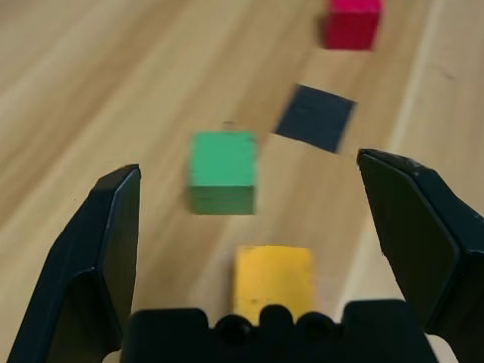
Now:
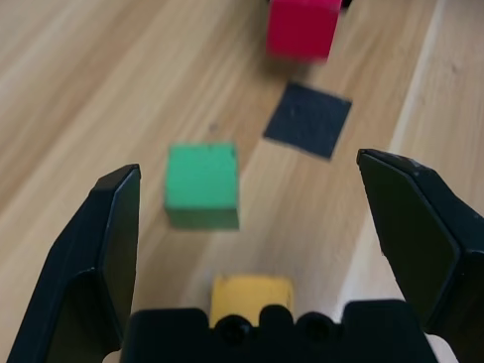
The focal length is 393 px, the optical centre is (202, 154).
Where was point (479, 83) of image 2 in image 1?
[470, 89]
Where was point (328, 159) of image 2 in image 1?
[334, 153]
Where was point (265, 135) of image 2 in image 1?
[274, 131]
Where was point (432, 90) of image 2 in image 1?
[428, 94]
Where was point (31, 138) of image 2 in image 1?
[54, 129]
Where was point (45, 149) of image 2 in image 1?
[67, 139]
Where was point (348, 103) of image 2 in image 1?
[351, 103]
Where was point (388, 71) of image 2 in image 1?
[387, 77]
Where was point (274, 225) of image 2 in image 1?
[286, 210]
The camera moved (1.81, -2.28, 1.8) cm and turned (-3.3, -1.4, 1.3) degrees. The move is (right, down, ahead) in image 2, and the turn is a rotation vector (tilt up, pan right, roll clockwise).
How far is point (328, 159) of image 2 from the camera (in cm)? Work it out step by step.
Same point in image 1: (334, 153)
Lens distortion: small
Corrected for the turn = (334, 153) rotated by (3.3, 1.4, -1.3) degrees = (345, 127)
Parallax in y = 127 - 159 = -32 px
Pixels from centre = 127 - 154 = -27 px
Depth = (focal length * move down - pixels from centre * move ahead) / parallax = (393 * (-2.28) - (-27) * 1.8) / (-32) = (-896.04 - (-48.6)) / (-32) = -847.44 / (-32) = 26.5 cm
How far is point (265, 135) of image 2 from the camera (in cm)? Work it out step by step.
Same point in image 1: (274, 131)
Lens distortion: small
Corrected for the turn = (274, 131) rotated by (3.3, 1.4, -1.3) degrees = (284, 106)
Parallax in y = 106 - 135 = -29 px
Pixels from centre = 106 - 154 = -48 px
Depth = (focal length * move down - pixels from centre * move ahead) / parallax = (393 * (-2.28) - (-48) * 1.8) / (-29) = (-896.04 - (-86.4)) / (-29) = -809.64 / (-29) = 27.9 cm
